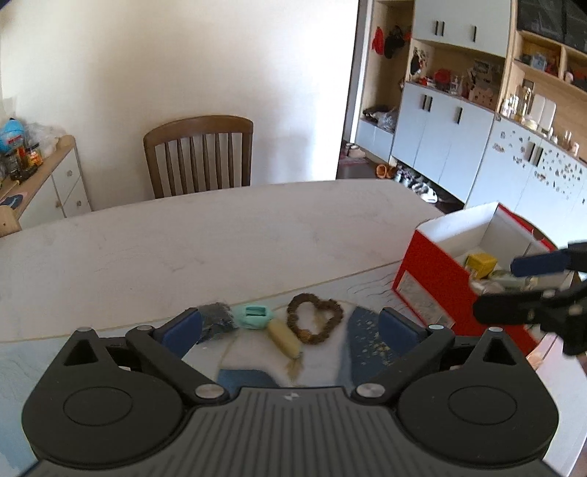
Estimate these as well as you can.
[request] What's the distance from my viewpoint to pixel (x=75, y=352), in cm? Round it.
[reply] Looks like 7 cm.
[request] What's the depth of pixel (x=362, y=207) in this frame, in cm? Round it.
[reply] The depth is 54 cm.
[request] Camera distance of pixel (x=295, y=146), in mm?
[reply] It's about 1281 mm away.
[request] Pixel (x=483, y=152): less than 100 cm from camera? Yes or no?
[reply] No
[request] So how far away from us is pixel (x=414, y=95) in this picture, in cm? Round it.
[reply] Looks like 202 cm.
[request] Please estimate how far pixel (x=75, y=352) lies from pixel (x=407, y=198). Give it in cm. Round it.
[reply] Roughly 65 cm.
